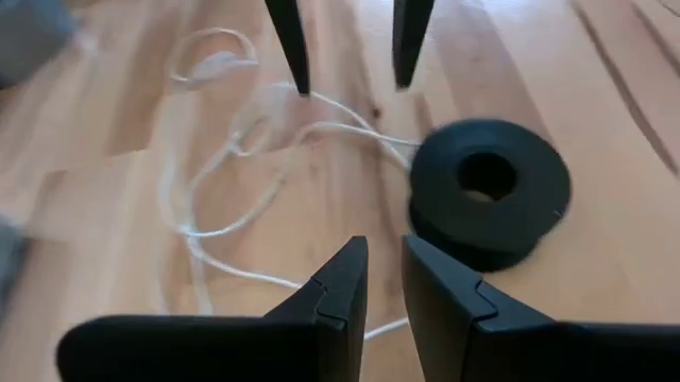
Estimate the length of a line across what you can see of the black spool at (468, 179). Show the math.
Actual size ≈ 6.8 cm
Endpoints: (418, 148), (549, 230)
Size in the image = √((549 − 418)² + (230 − 148)²) = 155 px
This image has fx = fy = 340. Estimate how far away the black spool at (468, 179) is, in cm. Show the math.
Distance from the camera = focal length × actual size ÷ size in the image = 340 × 6.8 ÷ 155 = 14.9 cm
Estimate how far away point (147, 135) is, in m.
0.271
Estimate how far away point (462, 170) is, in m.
0.163
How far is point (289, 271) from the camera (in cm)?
20.4
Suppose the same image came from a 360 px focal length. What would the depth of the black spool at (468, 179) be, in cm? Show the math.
Distance from the camera = focal length × actual size ÷ size in the image = 360 × 6.8 ÷ 155 = 15.8 cm
